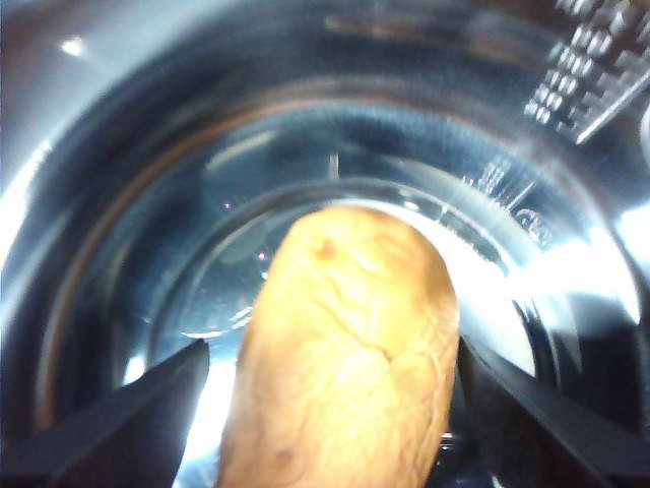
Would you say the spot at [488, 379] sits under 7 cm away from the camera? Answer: no
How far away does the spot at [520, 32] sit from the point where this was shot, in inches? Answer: I'd say 4.2 in.
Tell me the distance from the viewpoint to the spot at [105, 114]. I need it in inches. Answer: 5.3 in from the camera.
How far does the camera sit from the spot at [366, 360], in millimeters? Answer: Roughly 91 mm.
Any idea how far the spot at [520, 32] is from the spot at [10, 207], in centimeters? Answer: Approximately 14.4 cm.
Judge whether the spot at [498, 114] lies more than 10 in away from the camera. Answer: no
